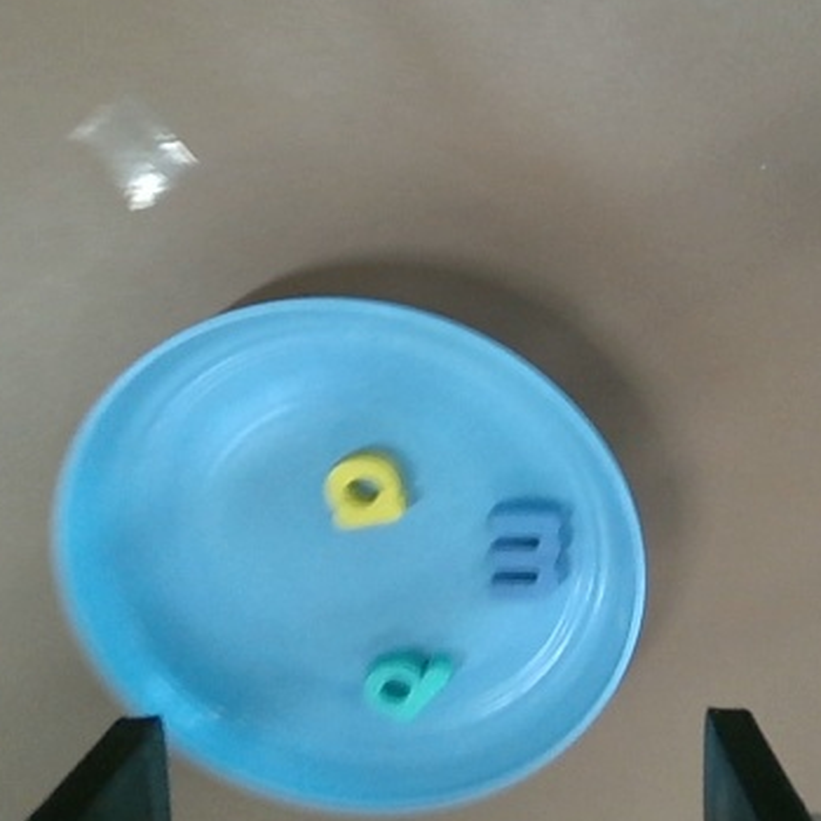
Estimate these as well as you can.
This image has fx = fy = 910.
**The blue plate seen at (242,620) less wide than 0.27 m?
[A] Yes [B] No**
A

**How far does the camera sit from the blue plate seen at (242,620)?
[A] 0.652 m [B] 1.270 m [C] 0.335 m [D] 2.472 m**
C

